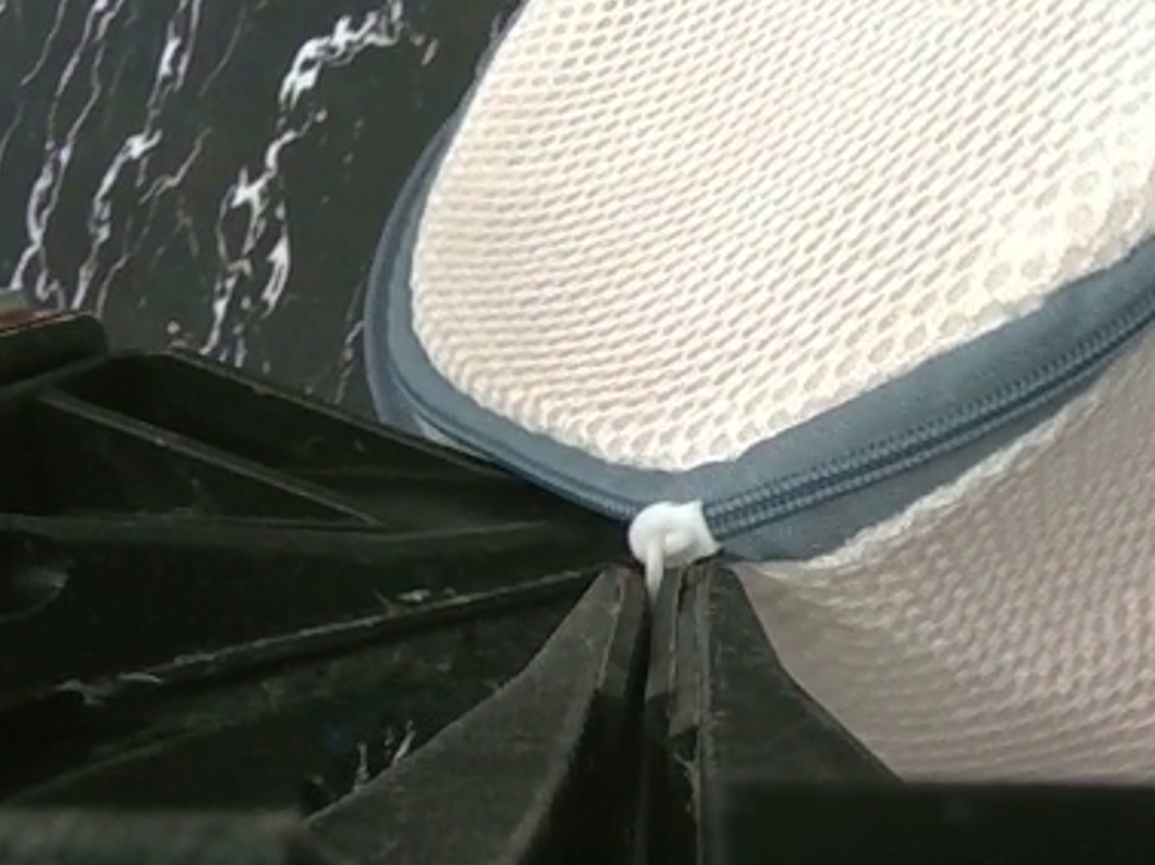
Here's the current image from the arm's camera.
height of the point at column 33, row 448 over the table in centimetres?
Roughly 22 centimeters

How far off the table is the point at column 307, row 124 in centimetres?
Roughly 0 centimeters

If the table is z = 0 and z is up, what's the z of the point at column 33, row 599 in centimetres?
Roughly 23 centimeters

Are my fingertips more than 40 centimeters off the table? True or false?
False

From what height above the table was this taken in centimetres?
Roughly 30 centimeters

